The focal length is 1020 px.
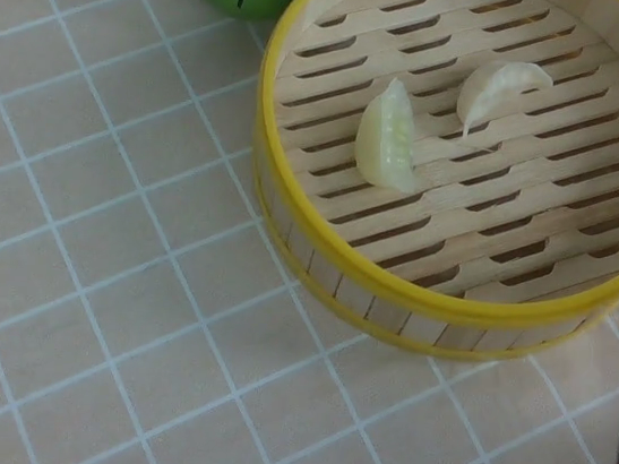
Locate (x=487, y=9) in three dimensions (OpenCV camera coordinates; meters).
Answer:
(0.099, -0.124, 0.565)

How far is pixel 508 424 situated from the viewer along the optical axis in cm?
51.5

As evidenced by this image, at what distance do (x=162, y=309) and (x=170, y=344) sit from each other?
0.019 metres

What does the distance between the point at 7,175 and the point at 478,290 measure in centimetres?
25.0

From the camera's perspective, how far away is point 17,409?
489 mm

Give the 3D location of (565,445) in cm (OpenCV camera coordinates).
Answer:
(12.7, 10.6, 51.5)

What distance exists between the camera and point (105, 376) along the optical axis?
0.500 metres

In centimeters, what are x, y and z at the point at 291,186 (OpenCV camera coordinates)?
(-0.9, -2.2, 48.0)

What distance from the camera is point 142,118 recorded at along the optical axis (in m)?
0.559

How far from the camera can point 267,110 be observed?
1.617 ft

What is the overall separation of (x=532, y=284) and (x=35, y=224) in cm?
25.3

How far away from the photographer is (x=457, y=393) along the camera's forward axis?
518 mm

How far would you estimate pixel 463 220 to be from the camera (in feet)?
1.688

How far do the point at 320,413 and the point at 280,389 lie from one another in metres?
0.023

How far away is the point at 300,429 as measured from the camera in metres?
0.501

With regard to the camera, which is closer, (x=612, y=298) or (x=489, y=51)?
(x=612, y=298)

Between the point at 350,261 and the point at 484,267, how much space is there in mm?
76

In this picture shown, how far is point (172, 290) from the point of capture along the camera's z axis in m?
0.521

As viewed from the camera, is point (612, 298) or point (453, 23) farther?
point (453, 23)

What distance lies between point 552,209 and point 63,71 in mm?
275
